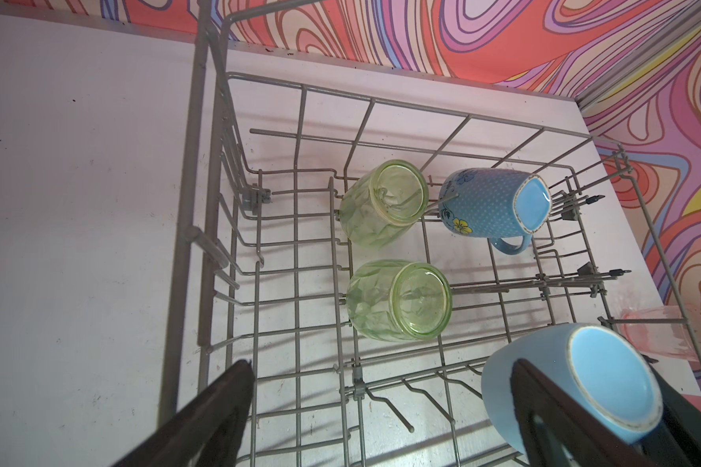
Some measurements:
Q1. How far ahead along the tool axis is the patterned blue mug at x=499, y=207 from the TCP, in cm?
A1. Roughly 18.2 cm ahead of the tips.

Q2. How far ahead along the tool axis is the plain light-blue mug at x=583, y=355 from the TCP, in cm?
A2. Roughly 5.6 cm ahead of the tips.

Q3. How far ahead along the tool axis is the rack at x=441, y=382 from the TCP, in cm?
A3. Roughly 15.8 cm ahead of the tips.

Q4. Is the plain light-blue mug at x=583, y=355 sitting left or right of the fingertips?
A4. I'd say right.

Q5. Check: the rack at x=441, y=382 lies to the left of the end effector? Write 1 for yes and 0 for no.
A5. 0

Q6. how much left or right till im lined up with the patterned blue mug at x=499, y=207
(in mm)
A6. Roughly 121 mm right.

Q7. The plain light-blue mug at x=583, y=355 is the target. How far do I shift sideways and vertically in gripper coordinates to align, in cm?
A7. Shift 13.3 cm right and 6.0 cm down.

